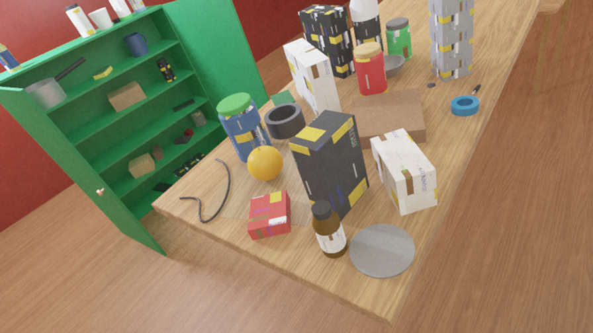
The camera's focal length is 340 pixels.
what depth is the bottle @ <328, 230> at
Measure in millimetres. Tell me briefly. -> 502 mm.
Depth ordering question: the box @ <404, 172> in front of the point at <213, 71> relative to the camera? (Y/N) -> Y
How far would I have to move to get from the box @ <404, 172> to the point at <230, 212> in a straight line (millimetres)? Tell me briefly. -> About 364 mm apart.
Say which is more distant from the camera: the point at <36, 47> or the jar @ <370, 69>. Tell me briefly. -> The point at <36, 47> is deeper.
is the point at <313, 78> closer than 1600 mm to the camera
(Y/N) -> Y
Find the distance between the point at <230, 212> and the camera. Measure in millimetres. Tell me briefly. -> It's roughly 704 mm from the lens.
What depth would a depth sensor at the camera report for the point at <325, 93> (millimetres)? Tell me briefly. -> Estimated at 839 mm.
